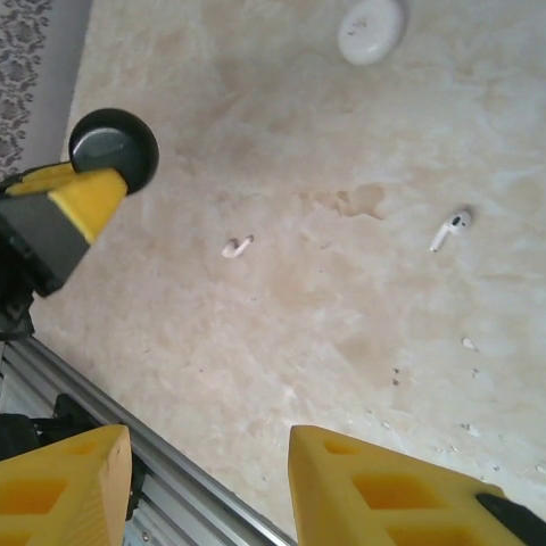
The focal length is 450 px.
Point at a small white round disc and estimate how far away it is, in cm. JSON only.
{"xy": [372, 27], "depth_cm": 33.1}
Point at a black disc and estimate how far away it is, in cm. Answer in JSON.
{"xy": [109, 139], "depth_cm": 23.7}
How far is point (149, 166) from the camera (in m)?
0.25
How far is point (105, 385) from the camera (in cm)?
56.0
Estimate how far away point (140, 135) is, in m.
0.24
